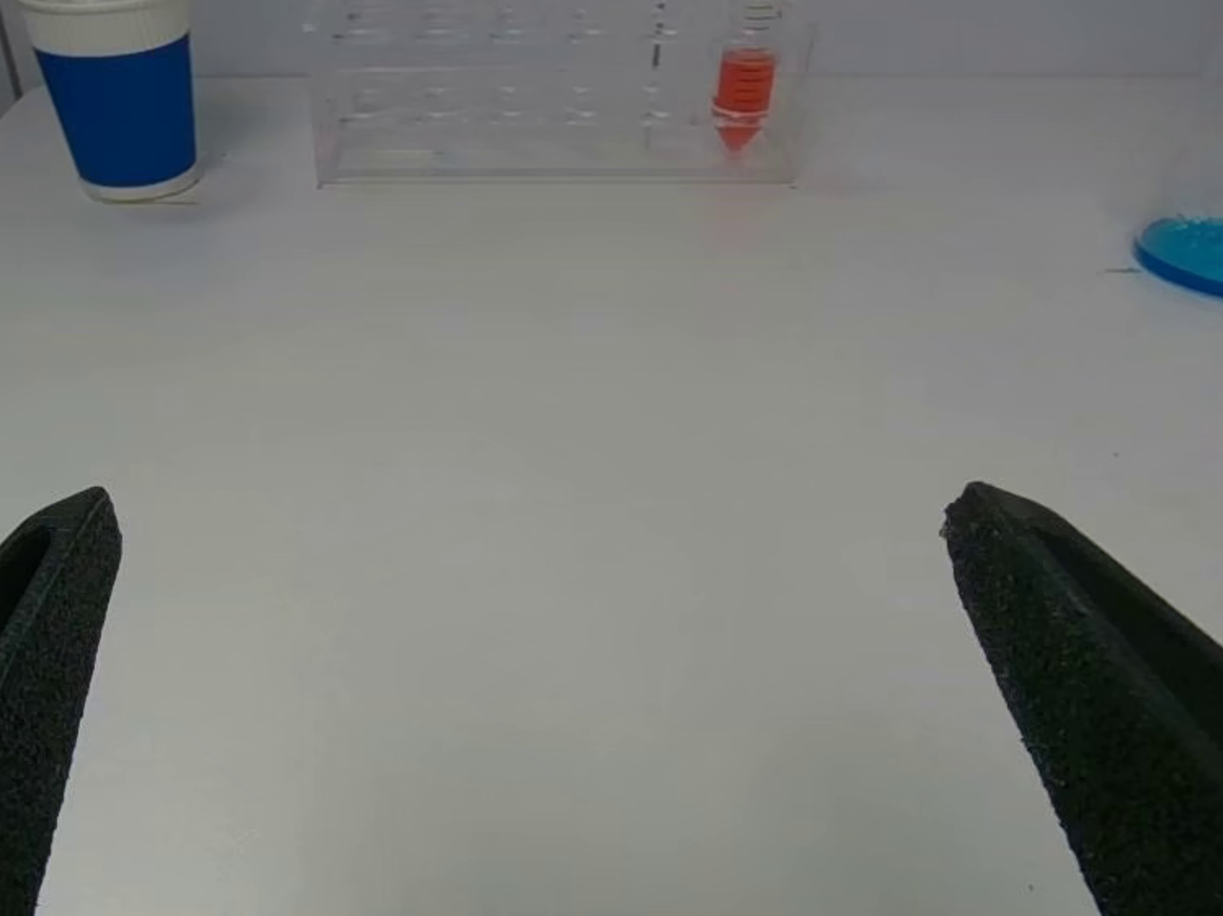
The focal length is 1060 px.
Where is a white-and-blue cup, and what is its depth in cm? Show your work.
Location: (110, 18)
Opposite edges: (48, 87), (191, 79)
Span in the image = sqrt((191 - 48)^2 + (87 - 79)^2) = 143 px
Actual span ≈ 6.5 cm
Distance = focal length * actual span / span in the image = 1060 * 6.5 / 143 = 48.2 cm
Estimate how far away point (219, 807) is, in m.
0.246
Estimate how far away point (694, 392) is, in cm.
37.9
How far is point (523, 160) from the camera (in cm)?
53.6
